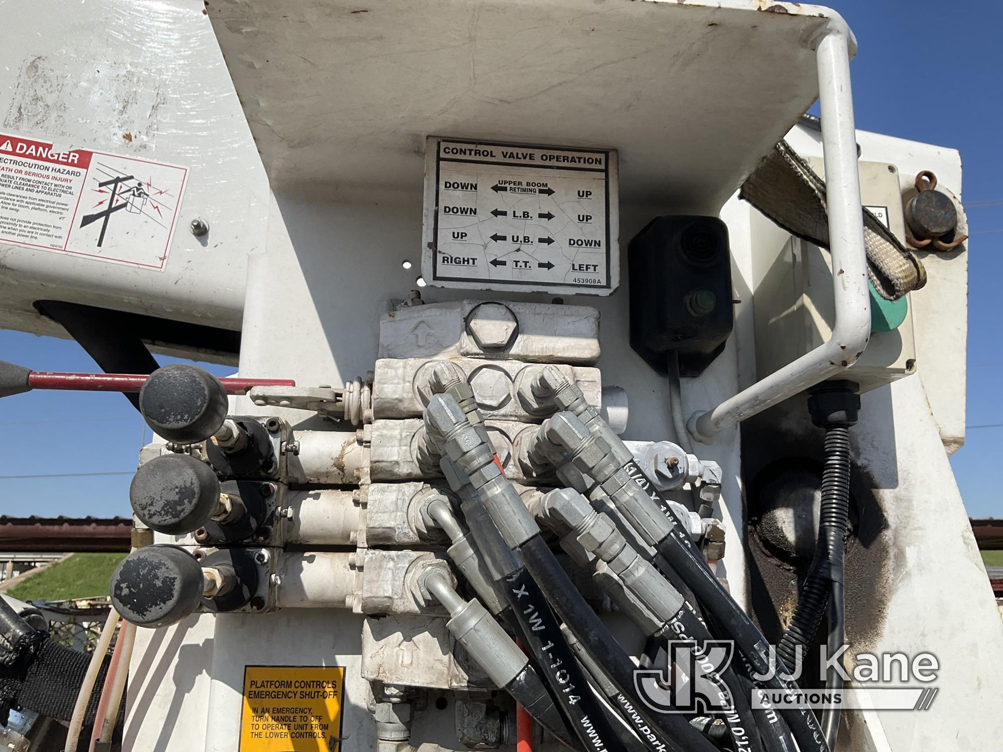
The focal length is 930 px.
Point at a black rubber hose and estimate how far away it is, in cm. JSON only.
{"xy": [824, 547], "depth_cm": 73.8}
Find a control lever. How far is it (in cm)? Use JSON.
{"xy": [180, 583], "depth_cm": 58.8}
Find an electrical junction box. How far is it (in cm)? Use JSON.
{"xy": [812, 292], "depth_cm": 79.0}
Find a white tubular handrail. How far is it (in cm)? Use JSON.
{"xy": [839, 248], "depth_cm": 60.1}
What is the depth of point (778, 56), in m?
0.638
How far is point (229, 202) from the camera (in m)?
0.879
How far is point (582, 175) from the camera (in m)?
0.746
